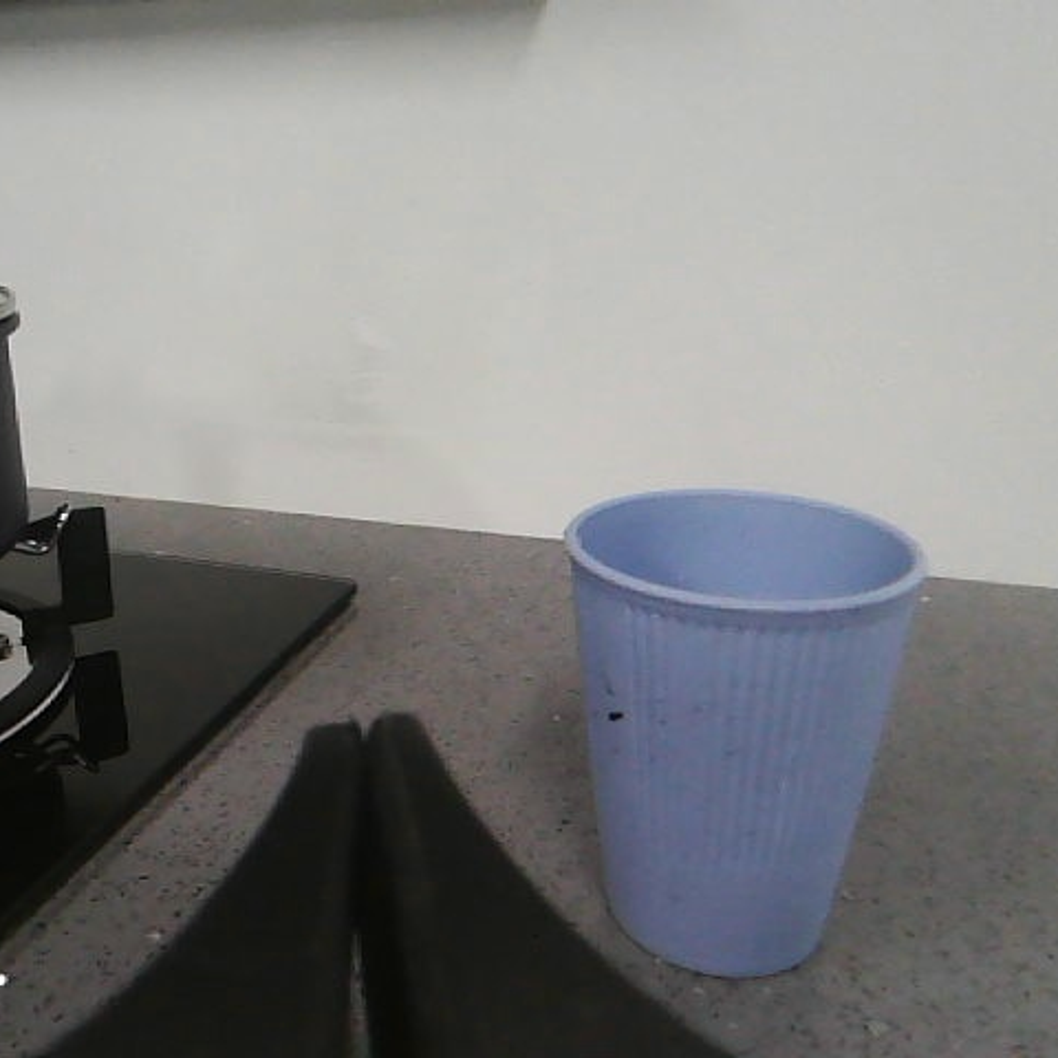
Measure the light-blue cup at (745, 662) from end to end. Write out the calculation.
Physical size ≈ 12.3 cm
Endpoints: (745, 492), (745, 975)
Size in the image = 975 - 492 = 483 px
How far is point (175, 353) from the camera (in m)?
0.630
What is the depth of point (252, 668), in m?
0.431
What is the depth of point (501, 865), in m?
0.077
